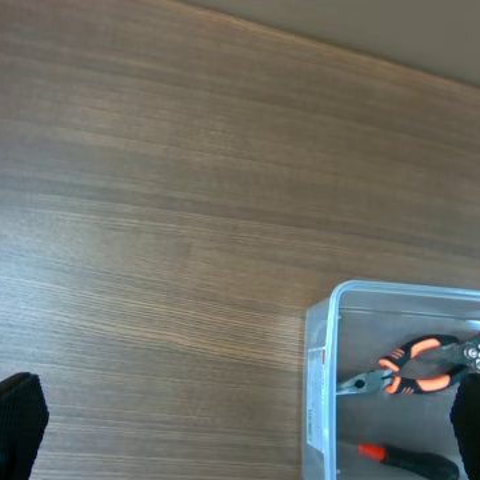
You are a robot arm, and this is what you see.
Question: Need the left-right offset of the pliers seen at (x=472, y=354) wrt the fingertips.
Answer: right 22 centimetres

Question: How far forward along the gripper's pointing direction does the pliers seen at (x=472, y=354) sit relative to the gripper's fingertips?
Answer: about 27 centimetres

